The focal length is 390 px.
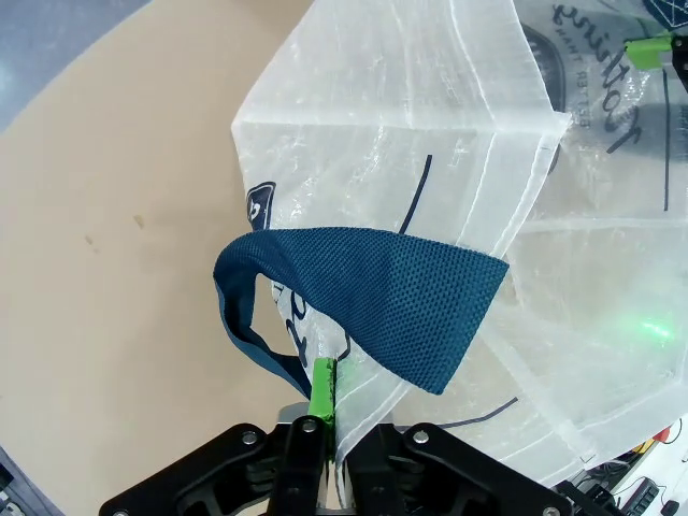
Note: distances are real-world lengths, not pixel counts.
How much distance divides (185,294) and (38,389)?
0.229 meters

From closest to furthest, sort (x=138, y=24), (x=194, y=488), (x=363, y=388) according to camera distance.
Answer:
(x=194, y=488), (x=363, y=388), (x=138, y=24)

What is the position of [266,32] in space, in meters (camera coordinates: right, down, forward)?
(-0.083, -0.240, 0.320)

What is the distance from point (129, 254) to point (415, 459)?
33.9 centimetres

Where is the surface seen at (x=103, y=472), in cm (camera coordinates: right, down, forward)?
(-29.4, 23.0, 35.4)

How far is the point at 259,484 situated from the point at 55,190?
37.3 centimetres

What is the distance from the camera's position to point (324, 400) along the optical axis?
0.118 m

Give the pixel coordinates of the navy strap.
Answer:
(376, 296)

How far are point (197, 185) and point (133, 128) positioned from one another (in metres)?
0.090

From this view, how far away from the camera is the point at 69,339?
33.0 cm

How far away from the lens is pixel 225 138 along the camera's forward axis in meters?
0.334

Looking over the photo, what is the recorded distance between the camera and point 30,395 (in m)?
0.326

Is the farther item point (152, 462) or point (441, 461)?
point (152, 462)

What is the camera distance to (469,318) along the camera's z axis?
4.23 inches

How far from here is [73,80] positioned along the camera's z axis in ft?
0.945

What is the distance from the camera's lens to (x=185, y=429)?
1.208 ft

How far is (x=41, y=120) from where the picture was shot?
28.8cm

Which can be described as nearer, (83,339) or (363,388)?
(363,388)
